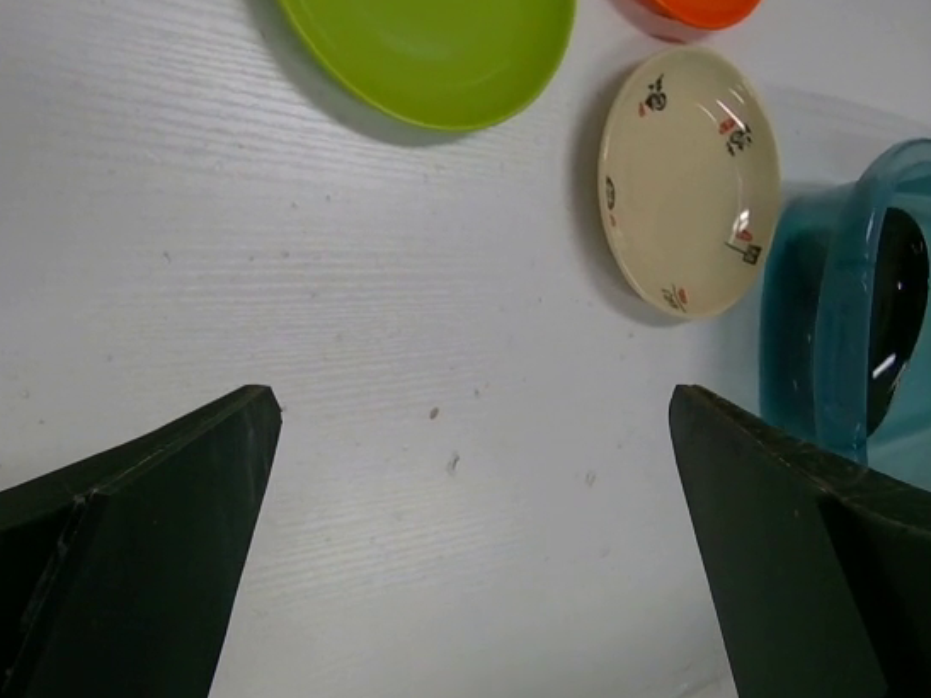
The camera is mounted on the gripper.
**Question:** Would the gripper have to move left or right to meet the cream plate seen at (690, 155)?
[A] left
[B] right
**Answer:** [B]

**Question:** How far in the gripper's pointing direction does the cream plate seen at (690, 155) lie beyond the fingertips?
[A] 1.038 meters
[B] 0.500 meters
[C] 0.116 meters
[D] 0.240 meters
**Answer:** [D]

